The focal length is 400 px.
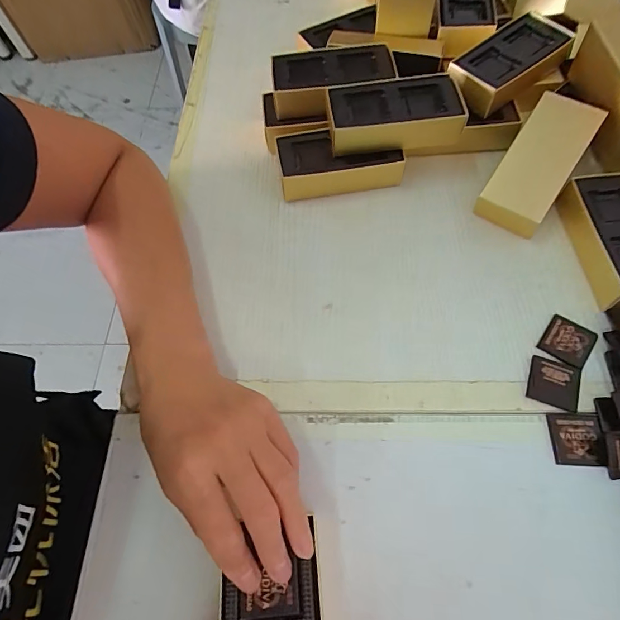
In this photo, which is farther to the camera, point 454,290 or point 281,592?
point 454,290

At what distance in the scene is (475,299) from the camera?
1.111 feet

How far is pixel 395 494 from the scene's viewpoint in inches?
10.63

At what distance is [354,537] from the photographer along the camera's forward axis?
25.9 centimetres

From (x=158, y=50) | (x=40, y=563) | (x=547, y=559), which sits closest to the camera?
(x=547, y=559)

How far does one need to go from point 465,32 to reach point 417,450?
39.9cm

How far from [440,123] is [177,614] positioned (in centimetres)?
40.3

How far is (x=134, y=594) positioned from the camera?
0.824 ft

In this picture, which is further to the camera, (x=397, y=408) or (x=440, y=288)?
(x=440, y=288)

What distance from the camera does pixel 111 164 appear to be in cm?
32.9

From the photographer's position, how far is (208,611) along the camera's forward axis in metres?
0.240

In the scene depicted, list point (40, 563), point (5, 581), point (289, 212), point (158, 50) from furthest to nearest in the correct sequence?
point (158, 50), point (289, 212), point (40, 563), point (5, 581)

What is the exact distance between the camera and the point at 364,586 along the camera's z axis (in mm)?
247

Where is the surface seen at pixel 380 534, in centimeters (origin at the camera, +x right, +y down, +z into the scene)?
(4.5, 14.5, 25.9)

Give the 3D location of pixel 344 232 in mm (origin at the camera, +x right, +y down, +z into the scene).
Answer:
(32, -72, 370)

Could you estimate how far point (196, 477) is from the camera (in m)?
0.209

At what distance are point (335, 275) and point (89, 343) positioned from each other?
1055mm

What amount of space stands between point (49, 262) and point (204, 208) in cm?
100.1

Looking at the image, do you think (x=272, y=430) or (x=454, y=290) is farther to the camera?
(x=454, y=290)

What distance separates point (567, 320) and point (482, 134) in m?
0.193

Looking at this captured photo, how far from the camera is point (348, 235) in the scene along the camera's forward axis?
1.204 feet

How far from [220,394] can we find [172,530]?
0.330ft

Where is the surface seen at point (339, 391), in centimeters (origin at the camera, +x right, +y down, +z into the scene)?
(2.2, 6.1, 30.2)
